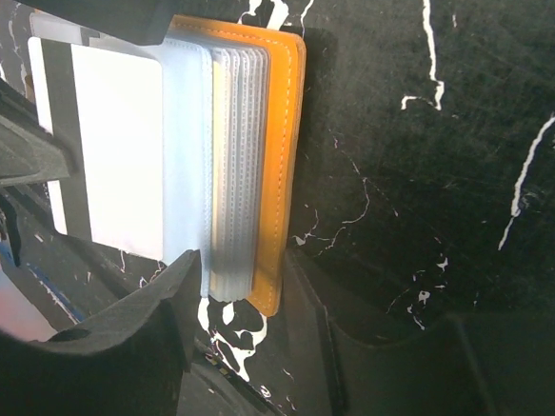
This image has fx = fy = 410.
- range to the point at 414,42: 4.0 inches
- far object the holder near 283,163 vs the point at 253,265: the point at 253,265
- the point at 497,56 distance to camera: 3.7 inches
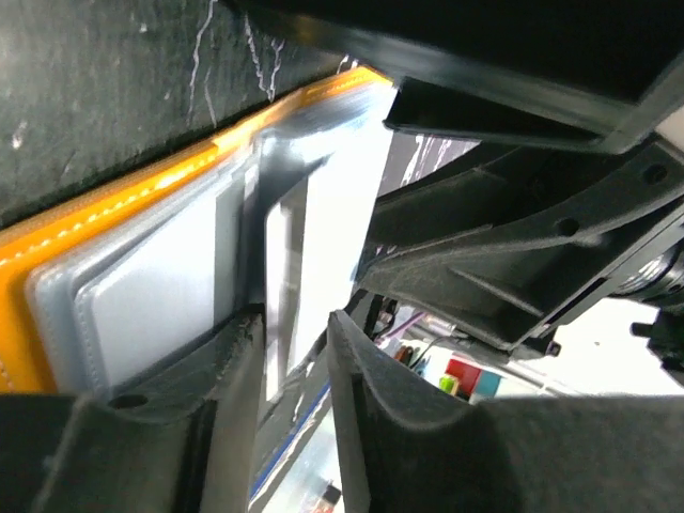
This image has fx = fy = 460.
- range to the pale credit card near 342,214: 6.1 inches
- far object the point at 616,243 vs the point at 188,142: the point at 616,243
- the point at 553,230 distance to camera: 7.4 inches
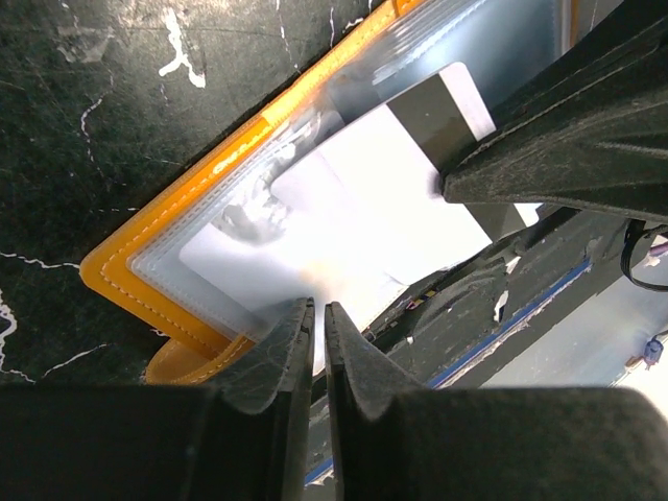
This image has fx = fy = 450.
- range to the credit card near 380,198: 5.2 inches
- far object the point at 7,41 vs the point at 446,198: the point at 446,198
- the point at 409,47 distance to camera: 4.4 inches
